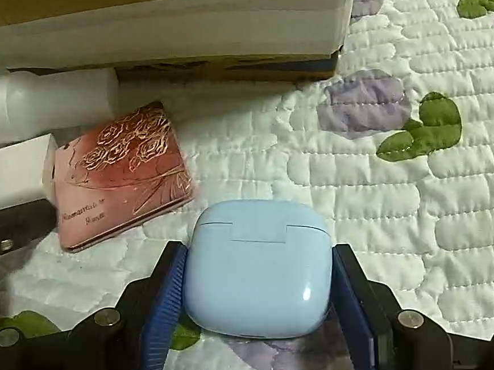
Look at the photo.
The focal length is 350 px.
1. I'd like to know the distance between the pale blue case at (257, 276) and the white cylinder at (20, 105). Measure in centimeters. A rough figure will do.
Around 16 cm.
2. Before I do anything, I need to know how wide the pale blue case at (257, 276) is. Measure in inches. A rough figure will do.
Around 2 in.
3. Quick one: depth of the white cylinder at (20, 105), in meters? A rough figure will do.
Around 0.16 m.
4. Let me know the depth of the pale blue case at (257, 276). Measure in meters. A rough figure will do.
Around 0.10 m.
